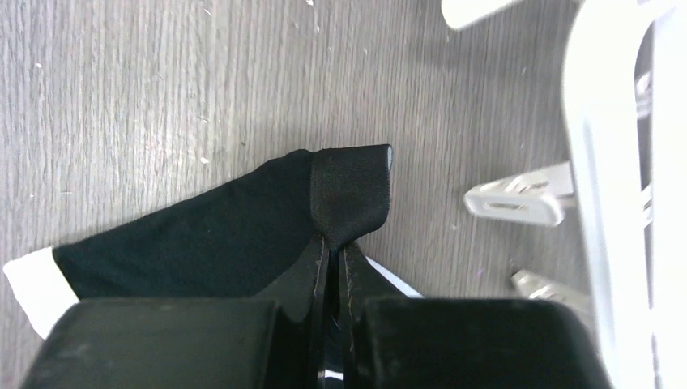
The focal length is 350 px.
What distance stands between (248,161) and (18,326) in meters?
0.126

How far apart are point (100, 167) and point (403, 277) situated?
163 mm

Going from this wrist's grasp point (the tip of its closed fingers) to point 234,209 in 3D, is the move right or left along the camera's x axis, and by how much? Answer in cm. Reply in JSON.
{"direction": "left", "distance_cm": 4.8}

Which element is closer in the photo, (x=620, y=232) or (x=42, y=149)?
(x=620, y=232)

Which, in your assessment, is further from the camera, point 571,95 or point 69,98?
point 69,98

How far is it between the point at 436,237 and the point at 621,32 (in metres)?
0.127

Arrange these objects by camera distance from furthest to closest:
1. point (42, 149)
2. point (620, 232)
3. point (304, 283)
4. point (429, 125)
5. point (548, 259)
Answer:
1. point (548, 259)
2. point (429, 125)
3. point (42, 149)
4. point (620, 232)
5. point (304, 283)

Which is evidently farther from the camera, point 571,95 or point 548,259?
point 548,259

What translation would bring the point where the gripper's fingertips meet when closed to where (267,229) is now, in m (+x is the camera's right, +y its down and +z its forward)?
(-0.033, -0.003, 0.026)

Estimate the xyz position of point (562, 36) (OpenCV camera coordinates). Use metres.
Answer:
(0.137, -0.100, 0.212)

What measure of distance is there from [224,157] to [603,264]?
161 mm

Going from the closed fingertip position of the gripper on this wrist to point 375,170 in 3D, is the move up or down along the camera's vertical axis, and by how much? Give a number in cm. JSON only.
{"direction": "up", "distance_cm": 2.8}

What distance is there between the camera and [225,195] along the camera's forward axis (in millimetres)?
171

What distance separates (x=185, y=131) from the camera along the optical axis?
0.166 meters

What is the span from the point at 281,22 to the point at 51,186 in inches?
5.13

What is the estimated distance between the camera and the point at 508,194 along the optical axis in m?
0.164

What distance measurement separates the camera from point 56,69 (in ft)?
0.496

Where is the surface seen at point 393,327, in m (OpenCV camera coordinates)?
(0.005, 0.012, 0.033)

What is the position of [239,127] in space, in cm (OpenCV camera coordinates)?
(-4.9, -3.5, 17.2)

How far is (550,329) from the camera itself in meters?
0.033

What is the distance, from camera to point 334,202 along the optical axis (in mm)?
126

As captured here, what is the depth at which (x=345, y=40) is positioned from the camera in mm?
181

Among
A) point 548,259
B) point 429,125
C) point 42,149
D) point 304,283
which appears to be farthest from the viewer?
point 548,259

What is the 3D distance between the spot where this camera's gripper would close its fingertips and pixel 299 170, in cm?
4.6

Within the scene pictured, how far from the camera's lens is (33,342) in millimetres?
159

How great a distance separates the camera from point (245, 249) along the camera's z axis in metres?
0.173

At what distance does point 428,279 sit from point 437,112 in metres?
0.096
